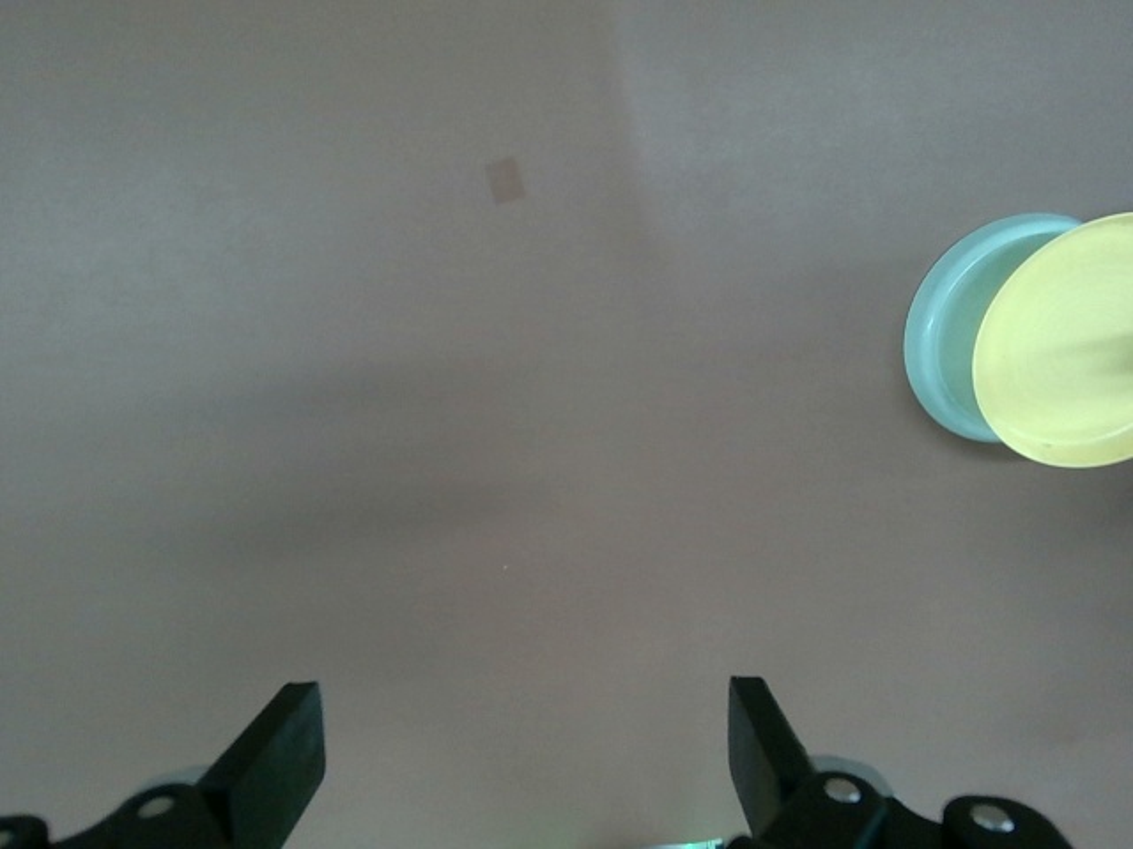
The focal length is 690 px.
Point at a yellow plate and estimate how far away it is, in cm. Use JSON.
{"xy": [1052, 361], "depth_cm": 43.2}
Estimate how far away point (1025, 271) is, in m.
0.42
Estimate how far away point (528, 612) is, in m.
0.61
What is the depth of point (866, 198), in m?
0.52
